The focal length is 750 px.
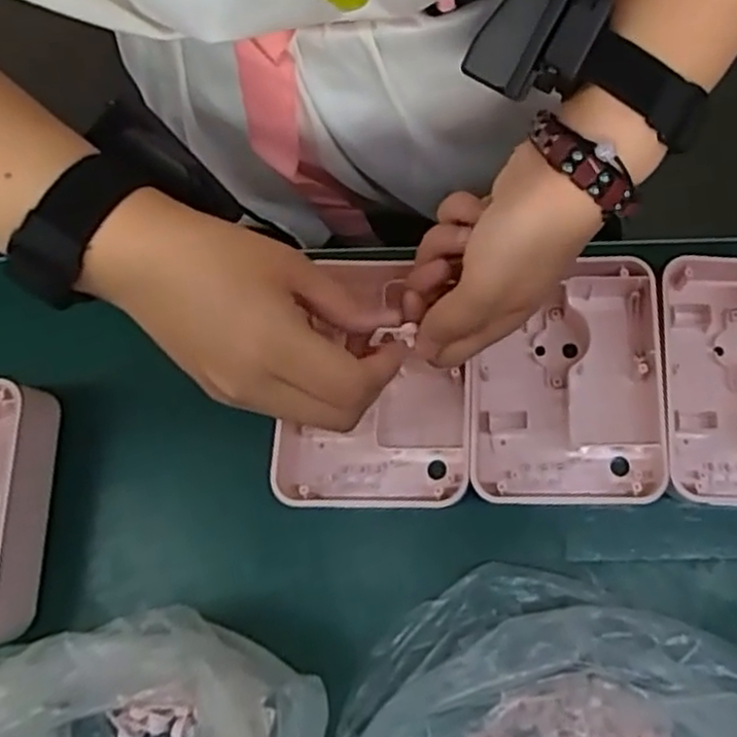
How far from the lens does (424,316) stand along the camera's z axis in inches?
13.05

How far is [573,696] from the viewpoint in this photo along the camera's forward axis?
14.93 inches

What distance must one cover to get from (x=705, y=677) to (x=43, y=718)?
279mm

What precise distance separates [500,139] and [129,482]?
29.6 centimetres

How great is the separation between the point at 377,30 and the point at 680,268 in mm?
205

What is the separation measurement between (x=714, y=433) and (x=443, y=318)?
0.179 meters

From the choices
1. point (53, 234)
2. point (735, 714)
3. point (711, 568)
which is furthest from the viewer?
point (711, 568)

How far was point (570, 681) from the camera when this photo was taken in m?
0.382

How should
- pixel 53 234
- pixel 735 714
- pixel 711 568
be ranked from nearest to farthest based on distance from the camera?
pixel 53 234 < pixel 735 714 < pixel 711 568

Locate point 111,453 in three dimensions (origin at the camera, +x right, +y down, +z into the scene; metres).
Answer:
(-0.143, 0.043, 0.490)

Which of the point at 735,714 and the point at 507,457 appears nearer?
the point at 735,714

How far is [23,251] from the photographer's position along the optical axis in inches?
11.95

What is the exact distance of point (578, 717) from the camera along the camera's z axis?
378 millimetres

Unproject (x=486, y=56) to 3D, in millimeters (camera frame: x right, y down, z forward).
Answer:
(47, -125, 279)

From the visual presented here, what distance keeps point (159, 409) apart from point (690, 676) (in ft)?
1.106

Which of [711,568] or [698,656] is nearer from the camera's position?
[698,656]

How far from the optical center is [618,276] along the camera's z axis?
0.394 m

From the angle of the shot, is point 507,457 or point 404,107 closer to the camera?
point 404,107

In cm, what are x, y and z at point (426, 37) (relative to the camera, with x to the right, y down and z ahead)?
(2.6, -14.8, 31.5)

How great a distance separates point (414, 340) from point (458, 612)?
158 mm

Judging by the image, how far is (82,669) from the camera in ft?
1.258

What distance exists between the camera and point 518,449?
0.411m

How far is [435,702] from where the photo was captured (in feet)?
1.155
